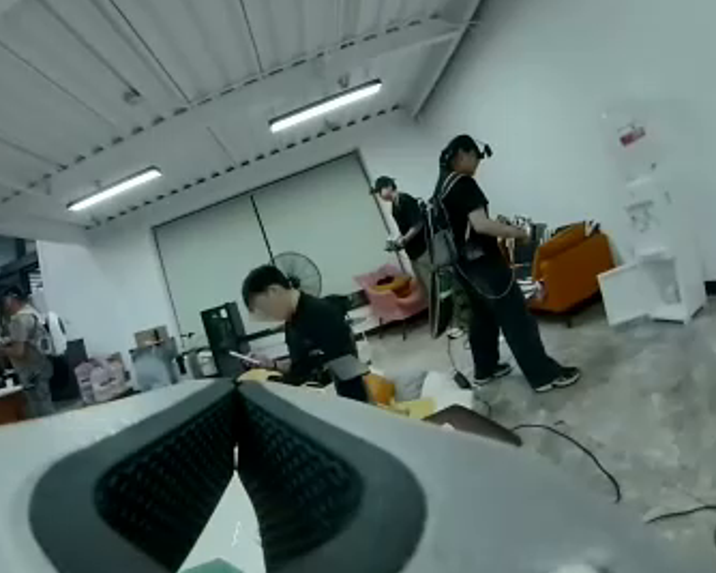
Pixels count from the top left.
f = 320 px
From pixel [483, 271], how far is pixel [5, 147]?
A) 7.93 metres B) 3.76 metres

B

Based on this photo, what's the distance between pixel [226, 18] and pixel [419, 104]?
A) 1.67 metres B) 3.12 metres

B

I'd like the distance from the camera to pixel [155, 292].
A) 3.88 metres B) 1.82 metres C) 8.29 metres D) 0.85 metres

A

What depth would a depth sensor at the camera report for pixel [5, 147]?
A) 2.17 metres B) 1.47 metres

B

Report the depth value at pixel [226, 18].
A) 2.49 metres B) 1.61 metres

B

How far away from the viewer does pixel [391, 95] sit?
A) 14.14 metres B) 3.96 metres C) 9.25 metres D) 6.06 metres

B

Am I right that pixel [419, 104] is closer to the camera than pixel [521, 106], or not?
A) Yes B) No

B

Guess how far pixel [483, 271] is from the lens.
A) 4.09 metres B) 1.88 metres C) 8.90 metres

B

